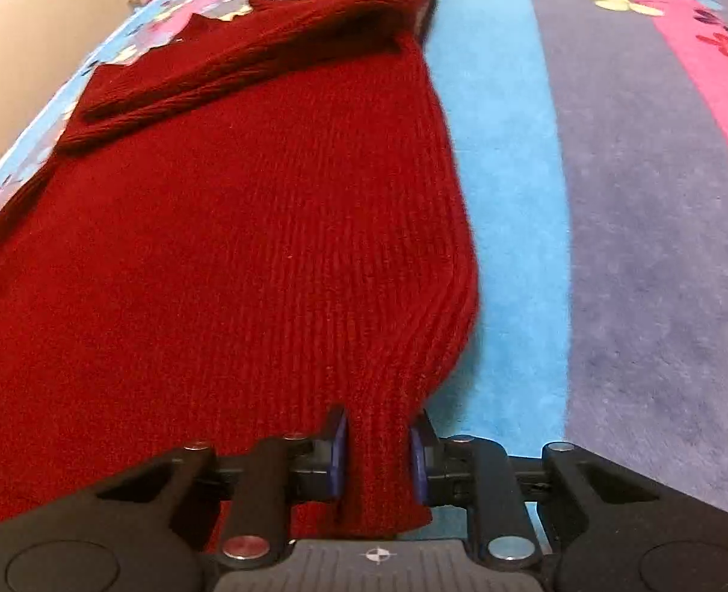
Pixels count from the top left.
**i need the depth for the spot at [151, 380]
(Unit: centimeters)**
It's roughly 21 cm from the lens.

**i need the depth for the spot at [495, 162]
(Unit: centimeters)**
It's roughly 25 cm from the lens.

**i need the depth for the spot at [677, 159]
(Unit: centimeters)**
It's roughly 22 cm from the lens.

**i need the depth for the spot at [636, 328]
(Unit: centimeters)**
It's roughly 18 cm from the lens.

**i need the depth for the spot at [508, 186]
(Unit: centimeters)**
It's roughly 24 cm from the lens.

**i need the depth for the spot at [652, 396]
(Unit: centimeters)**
It's roughly 16 cm from the lens.

